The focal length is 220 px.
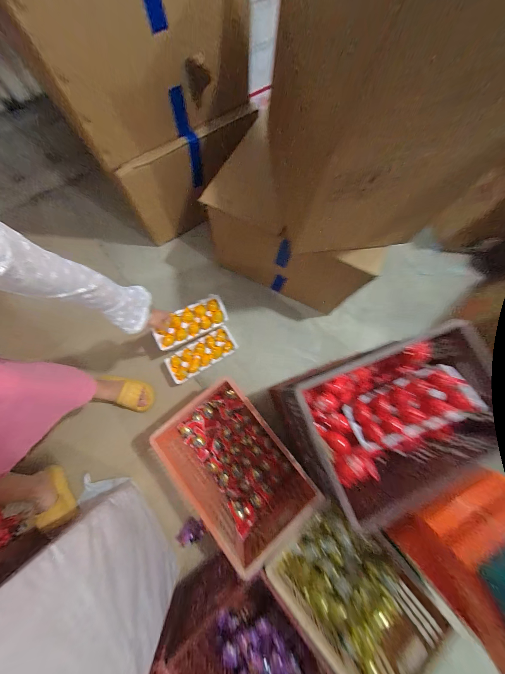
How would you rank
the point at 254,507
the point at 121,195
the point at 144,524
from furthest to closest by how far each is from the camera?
the point at 121,195 → the point at 254,507 → the point at 144,524

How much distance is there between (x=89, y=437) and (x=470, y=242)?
1885 mm

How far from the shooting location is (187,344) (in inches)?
36.68

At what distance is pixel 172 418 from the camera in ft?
2.233

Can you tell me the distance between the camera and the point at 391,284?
1.091 metres

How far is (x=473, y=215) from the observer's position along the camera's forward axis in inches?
38.18

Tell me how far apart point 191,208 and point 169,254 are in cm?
25.3

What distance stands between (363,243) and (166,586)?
1243 mm

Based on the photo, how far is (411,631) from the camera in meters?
0.633

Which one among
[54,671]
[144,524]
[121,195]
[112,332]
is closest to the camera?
[54,671]

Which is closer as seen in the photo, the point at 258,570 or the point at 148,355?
the point at 258,570

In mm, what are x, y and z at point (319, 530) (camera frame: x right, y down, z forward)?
(221, 640, 719)

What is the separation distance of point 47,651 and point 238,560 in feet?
1.311

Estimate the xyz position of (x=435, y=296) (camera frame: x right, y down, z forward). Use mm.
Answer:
(964, -214, 1146)

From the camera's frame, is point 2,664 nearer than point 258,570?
Yes

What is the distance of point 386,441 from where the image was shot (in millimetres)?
561

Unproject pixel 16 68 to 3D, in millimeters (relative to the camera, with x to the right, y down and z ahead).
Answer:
(-892, -1015, 822)

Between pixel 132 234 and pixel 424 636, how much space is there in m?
1.841

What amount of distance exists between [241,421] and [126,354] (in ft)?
1.955

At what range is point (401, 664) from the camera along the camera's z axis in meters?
0.593

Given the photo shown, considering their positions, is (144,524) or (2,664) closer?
(2,664)

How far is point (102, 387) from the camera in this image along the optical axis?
2.771ft

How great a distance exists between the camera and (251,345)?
999 millimetres
